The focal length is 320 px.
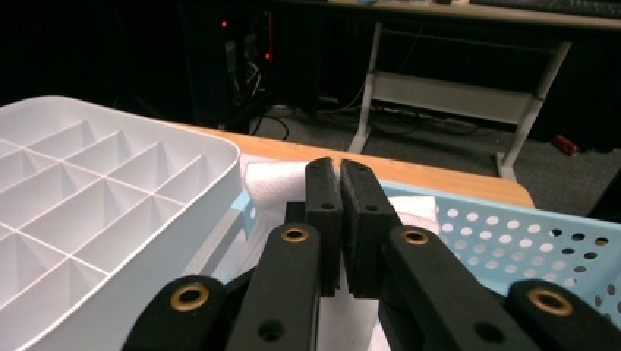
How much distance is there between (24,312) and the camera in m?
0.207

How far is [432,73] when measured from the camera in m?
1.723

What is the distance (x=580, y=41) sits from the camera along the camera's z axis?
2.719ft

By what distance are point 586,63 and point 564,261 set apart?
75.43 inches

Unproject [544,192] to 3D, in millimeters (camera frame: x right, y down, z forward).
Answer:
(1109, 80, 1496)

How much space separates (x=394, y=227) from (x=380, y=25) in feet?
5.077

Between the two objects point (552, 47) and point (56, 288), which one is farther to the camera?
point (552, 47)

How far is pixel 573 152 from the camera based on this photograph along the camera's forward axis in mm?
1758

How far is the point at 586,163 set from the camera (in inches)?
67.23

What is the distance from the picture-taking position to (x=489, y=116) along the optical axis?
149.9cm

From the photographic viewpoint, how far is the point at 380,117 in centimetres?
200.1

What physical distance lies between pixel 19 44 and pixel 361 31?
149.5cm

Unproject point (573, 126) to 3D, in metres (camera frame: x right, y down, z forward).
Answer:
(1.479, -0.275, 1.772)

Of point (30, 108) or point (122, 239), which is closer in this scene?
point (122, 239)

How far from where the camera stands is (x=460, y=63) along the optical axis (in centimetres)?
164.8

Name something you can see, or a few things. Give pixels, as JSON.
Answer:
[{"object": "white cloth", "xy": [271, 186]}]

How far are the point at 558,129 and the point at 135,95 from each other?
2.272 m

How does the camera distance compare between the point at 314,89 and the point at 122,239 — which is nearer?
the point at 122,239
